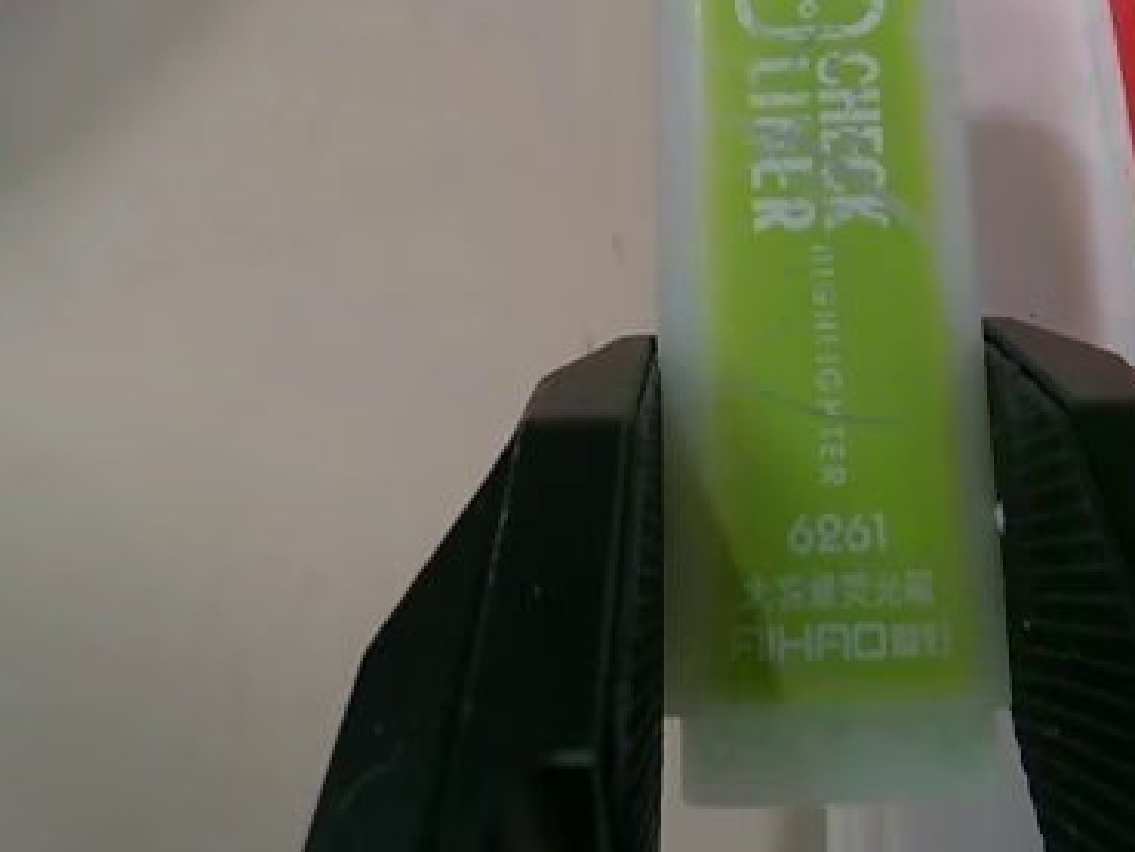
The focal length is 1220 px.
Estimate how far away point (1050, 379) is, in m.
0.082
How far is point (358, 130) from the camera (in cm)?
16.7
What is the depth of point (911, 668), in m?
0.084
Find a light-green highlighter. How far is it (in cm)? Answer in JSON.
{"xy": [813, 146], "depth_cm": 9.1}
